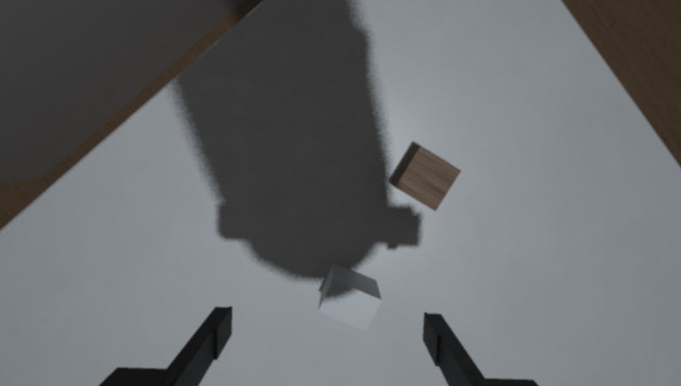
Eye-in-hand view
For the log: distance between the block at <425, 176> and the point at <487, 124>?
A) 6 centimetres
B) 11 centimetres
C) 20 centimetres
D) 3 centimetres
A) 6 centimetres
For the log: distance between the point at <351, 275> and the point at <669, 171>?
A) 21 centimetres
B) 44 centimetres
A) 21 centimetres
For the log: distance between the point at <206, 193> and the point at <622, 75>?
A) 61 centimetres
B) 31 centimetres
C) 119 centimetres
C) 119 centimetres
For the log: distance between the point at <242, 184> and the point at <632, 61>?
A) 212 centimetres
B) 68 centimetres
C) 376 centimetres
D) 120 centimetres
D) 120 centimetres
